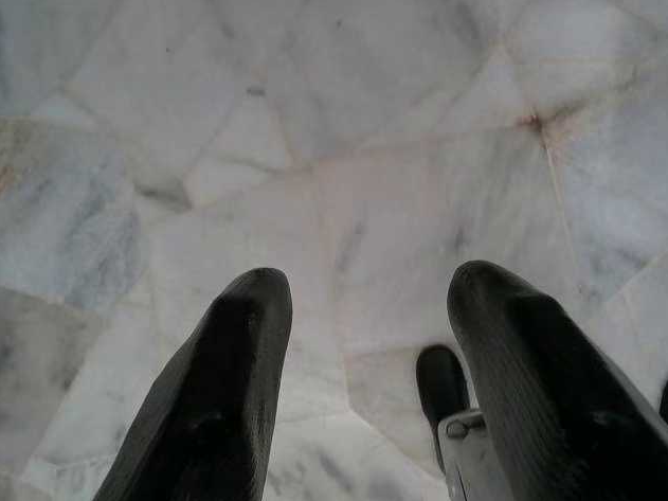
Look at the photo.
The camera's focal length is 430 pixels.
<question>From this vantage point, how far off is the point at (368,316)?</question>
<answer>Approximately 69 centimeters.</answer>
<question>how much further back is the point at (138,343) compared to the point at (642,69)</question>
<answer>Approximately 12 centimeters.</answer>
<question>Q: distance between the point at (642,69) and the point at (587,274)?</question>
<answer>Approximately 33 centimeters.</answer>
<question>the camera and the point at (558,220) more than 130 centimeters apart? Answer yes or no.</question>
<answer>No.</answer>
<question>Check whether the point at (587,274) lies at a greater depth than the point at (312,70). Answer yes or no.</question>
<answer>No.</answer>
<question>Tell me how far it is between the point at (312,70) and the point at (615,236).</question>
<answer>Approximately 56 centimeters.</answer>
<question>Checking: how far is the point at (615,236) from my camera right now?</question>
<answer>Approximately 63 centimeters.</answer>
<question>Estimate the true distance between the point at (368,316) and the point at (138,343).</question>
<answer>Approximately 42 centimeters.</answer>
